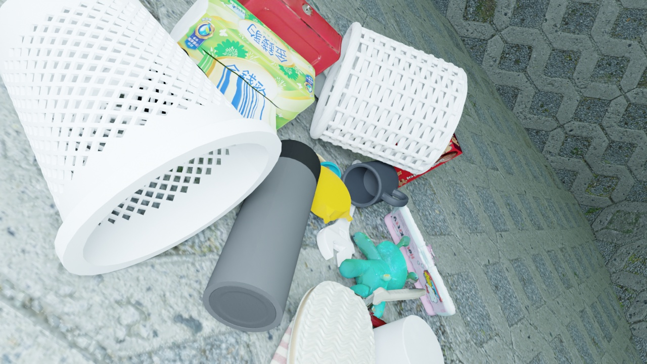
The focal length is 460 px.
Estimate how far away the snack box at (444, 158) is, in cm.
95.1
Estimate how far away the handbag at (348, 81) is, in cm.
85.2
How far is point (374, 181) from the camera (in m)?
0.729
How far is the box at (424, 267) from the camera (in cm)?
82.1
